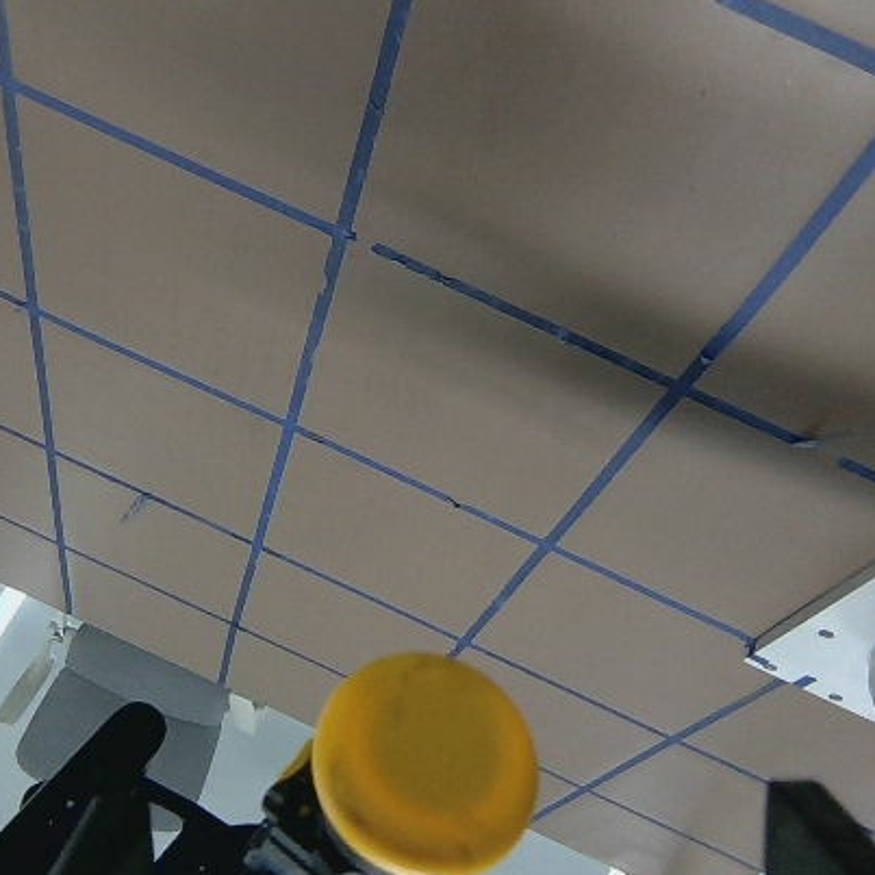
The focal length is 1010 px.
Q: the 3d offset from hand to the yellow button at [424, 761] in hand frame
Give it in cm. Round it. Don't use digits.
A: Left one centimetre, up three centimetres and back four centimetres
